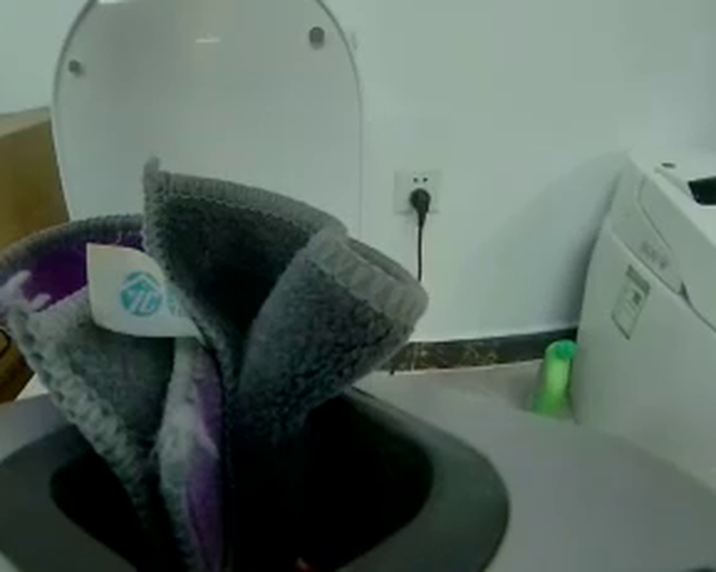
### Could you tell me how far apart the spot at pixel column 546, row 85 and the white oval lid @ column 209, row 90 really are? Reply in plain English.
The estimated distance from the white oval lid @ column 209, row 90 to the spot at pixel column 546, row 85 is 538 mm.

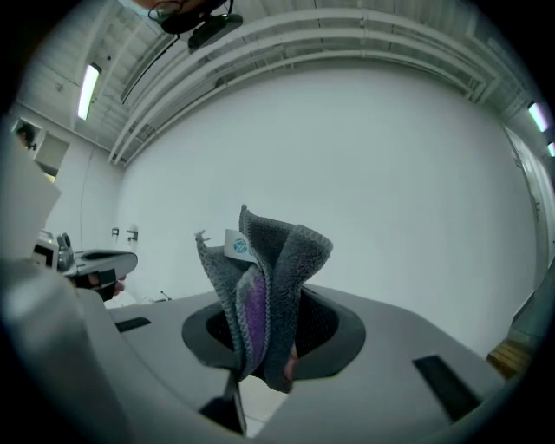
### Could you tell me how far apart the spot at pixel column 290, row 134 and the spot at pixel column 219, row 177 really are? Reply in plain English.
The estimated distance from the spot at pixel column 219, row 177 to the spot at pixel column 290, row 134 is 490 mm.

